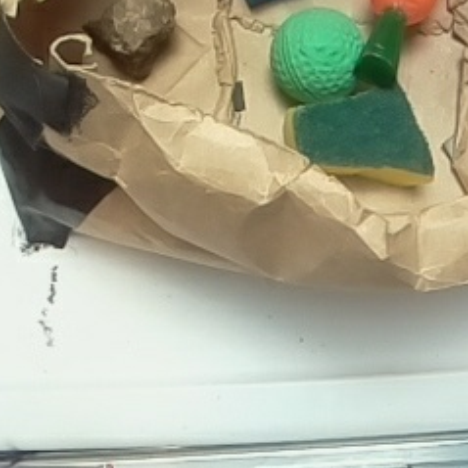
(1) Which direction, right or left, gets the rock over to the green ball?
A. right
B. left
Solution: A. right
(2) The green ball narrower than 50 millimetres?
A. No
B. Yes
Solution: B. Yes
